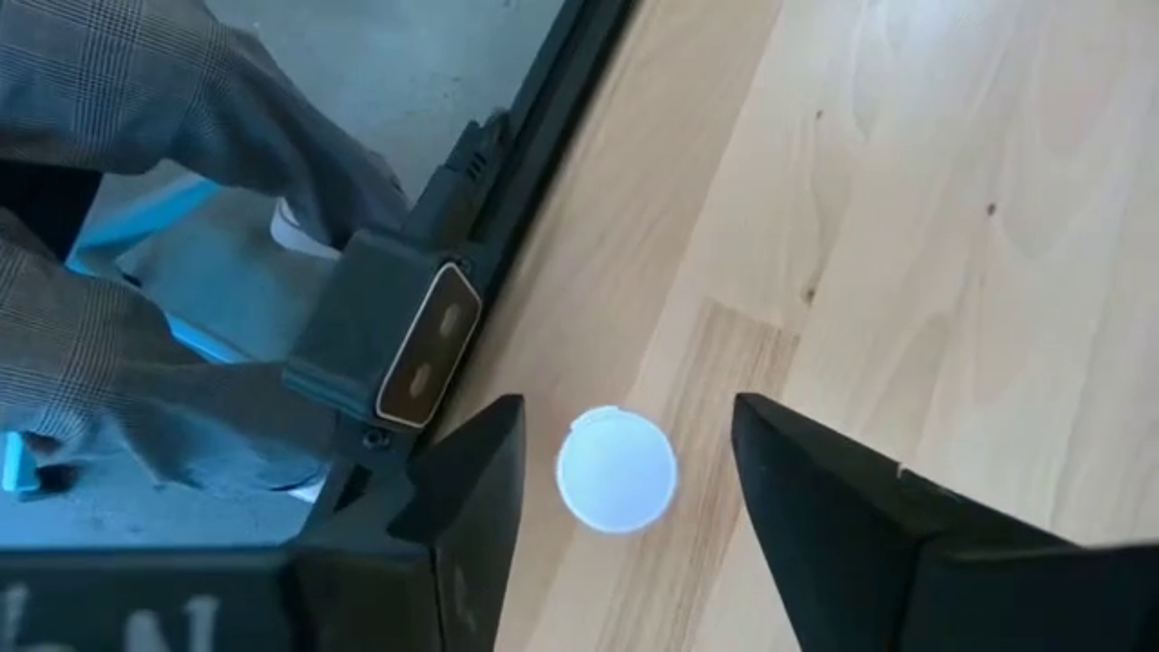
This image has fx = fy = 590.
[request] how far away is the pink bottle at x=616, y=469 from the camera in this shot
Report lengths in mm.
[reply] 131 millimeters
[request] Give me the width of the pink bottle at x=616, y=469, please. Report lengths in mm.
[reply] 27 millimeters
